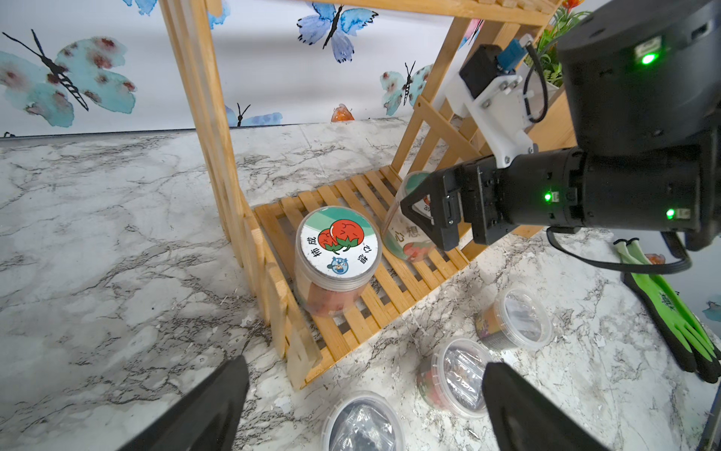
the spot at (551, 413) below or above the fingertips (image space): Below.
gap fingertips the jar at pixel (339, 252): 14.2 centimeters.
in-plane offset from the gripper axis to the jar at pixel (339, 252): Left by 2.3 centimeters, then down by 3.4 centimeters.
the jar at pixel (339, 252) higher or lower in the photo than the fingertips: Higher.
